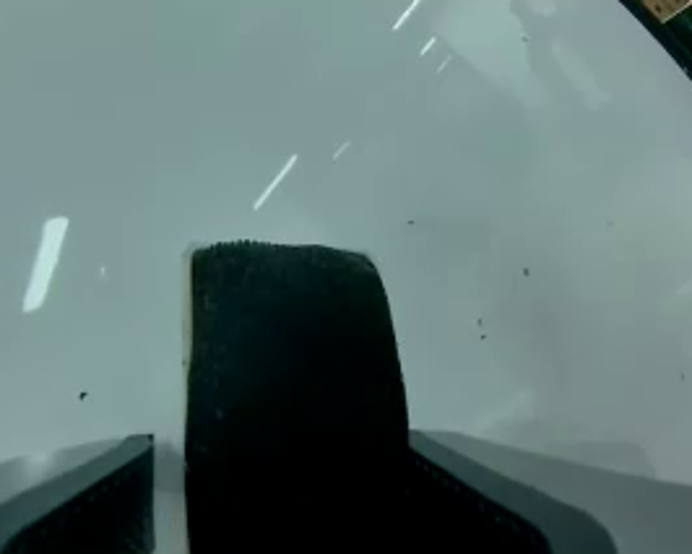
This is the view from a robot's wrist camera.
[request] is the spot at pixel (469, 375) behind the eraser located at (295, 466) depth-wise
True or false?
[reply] true
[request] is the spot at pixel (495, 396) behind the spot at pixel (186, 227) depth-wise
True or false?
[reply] true
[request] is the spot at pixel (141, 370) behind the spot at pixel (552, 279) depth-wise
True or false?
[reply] false
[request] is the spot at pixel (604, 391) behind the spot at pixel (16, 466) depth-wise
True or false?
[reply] true
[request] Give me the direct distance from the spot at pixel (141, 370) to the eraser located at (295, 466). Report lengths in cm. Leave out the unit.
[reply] 5.3
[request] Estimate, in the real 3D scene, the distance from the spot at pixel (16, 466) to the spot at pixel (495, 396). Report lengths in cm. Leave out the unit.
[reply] 16.2
